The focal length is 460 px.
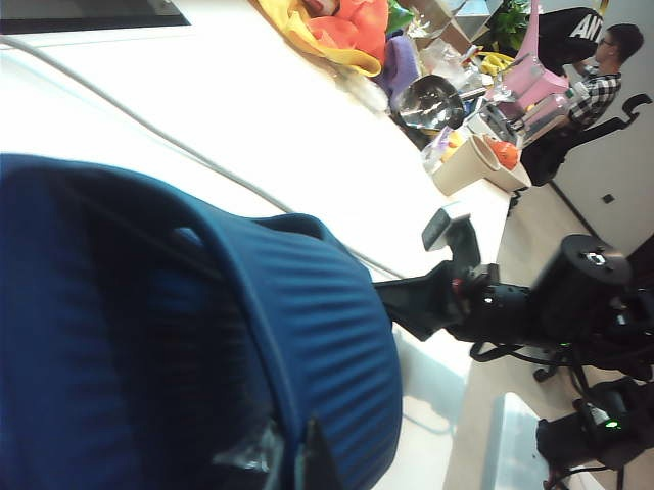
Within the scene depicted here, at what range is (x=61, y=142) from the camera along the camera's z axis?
1.236 ft

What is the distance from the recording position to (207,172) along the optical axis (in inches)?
18.60

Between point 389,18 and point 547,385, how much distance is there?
83.20 inches

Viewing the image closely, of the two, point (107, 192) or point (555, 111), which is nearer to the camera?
point (107, 192)

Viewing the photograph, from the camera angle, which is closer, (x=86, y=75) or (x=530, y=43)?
(x=86, y=75)

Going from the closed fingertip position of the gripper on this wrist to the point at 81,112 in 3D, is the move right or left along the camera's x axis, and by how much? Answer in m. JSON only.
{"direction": "left", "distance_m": 0.212}

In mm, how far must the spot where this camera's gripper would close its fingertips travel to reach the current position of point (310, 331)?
25

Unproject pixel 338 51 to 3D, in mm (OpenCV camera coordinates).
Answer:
(5, -309, 736)

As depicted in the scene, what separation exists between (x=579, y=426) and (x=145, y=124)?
1.986ft

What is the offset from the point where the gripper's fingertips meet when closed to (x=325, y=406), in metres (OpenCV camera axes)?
(0.007, 0.000, 0.015)

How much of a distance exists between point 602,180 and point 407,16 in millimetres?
3796

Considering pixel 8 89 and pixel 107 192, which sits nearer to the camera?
pixel 107 192

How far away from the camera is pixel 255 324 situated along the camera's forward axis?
9.6cm

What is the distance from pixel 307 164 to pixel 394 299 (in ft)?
0.833

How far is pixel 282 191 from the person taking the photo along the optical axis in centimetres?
54.0

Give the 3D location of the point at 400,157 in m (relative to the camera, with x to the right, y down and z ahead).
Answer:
(0.113, -0.156, 0.817)

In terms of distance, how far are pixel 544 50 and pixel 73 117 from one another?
1709 millimetres

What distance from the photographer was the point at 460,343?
0.619 metres

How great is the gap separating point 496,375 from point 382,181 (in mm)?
1614

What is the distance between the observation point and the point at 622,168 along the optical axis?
151.07 inches

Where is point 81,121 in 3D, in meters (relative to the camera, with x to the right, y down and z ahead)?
(-0.219, -0.107, 0.400)

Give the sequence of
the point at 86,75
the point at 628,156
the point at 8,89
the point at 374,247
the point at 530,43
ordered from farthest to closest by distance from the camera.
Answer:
1. the point at 628,156
2. the point at 530,43
3. the point at 374,247
4. the point at 86,75
5. the point at 8,89

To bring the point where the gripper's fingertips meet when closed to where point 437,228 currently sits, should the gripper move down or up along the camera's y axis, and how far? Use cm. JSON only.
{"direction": "up", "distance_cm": 5.6}

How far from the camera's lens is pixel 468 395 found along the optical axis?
607mm

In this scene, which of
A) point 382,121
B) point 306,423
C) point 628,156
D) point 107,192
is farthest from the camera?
point 628,156

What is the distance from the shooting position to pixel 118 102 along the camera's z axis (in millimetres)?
437

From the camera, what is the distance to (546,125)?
1349mm
